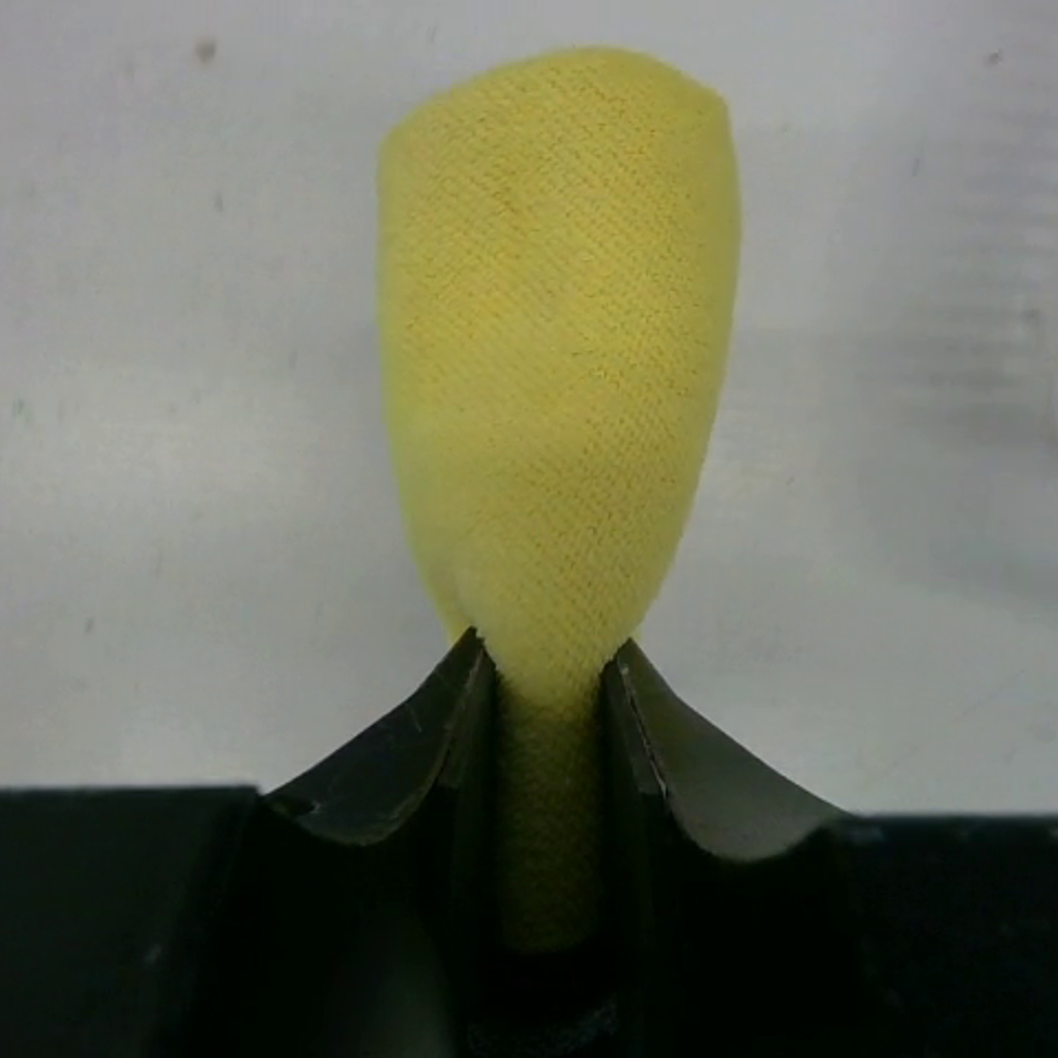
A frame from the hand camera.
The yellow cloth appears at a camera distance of 11.8 cm.
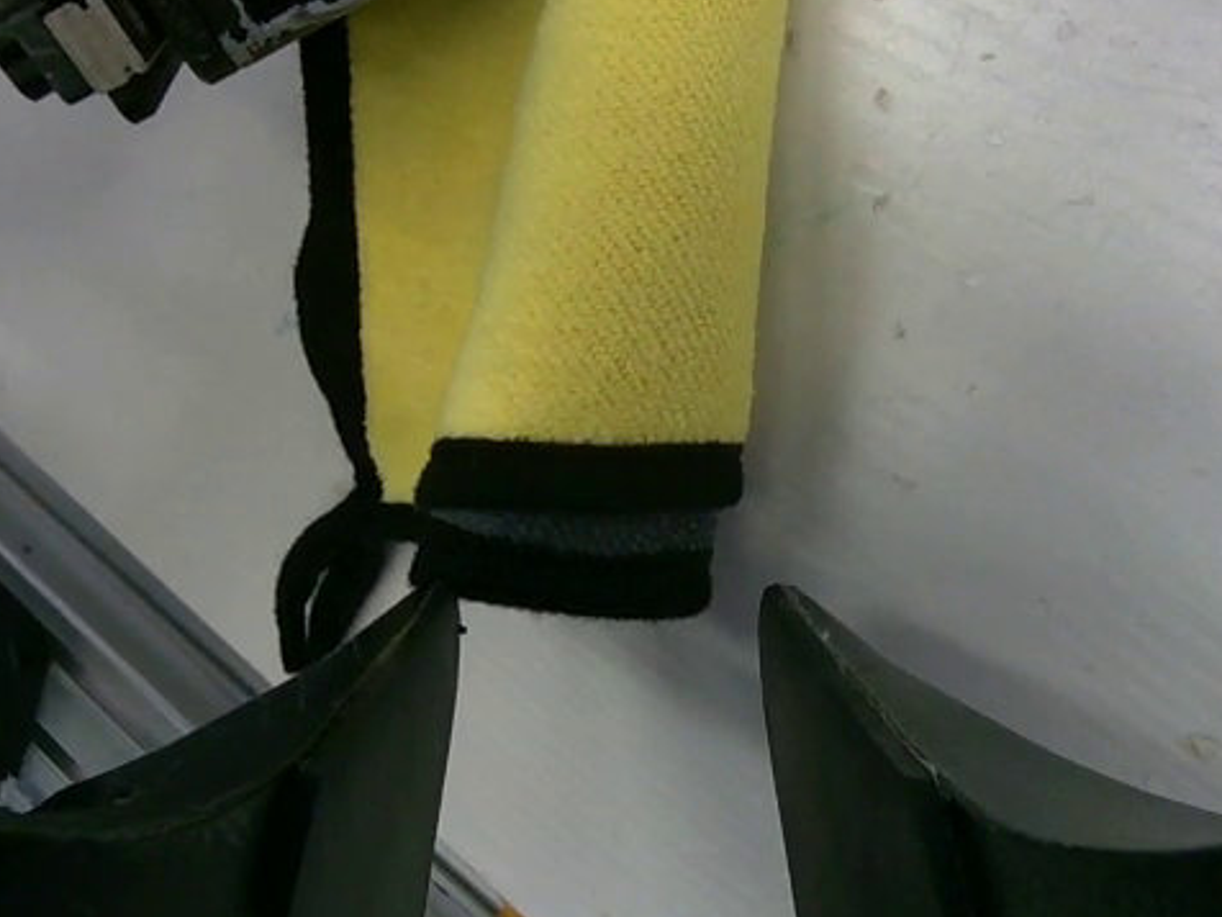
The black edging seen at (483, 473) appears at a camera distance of 13.8 cm.
